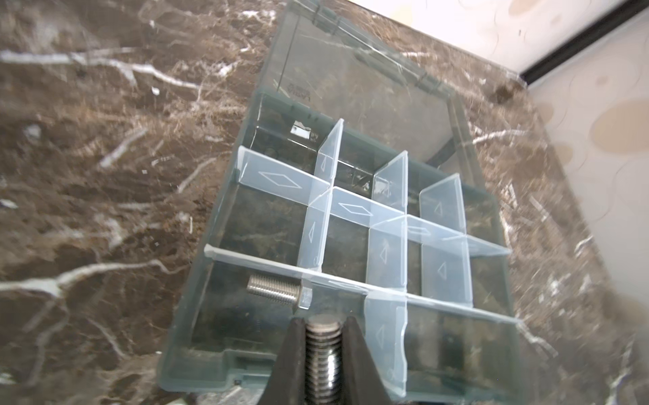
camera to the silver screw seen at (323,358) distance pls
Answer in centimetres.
7 cm.
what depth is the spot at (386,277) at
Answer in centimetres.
20 cm.
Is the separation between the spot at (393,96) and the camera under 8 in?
No.
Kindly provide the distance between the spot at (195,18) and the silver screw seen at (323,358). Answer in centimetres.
32 cm.
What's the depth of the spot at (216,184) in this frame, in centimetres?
20 cm.
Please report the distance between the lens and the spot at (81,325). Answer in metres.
0.14 m.
